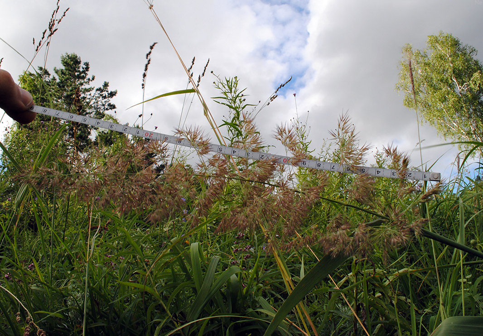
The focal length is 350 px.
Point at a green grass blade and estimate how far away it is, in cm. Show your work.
Position in the image: (166, 95)
Edge pixels: (126, 108), (192, 88)
Apparent span = √((192 − 126)² + (108 − 88)²) = 69 px
True span ≈ 9.6 cm
Distance = focal length × true span / apparent span = 350 × 9.6 / 69 = 48.7 cm
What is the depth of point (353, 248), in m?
0.316
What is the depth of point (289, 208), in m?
0.347
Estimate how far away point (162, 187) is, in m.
0.362
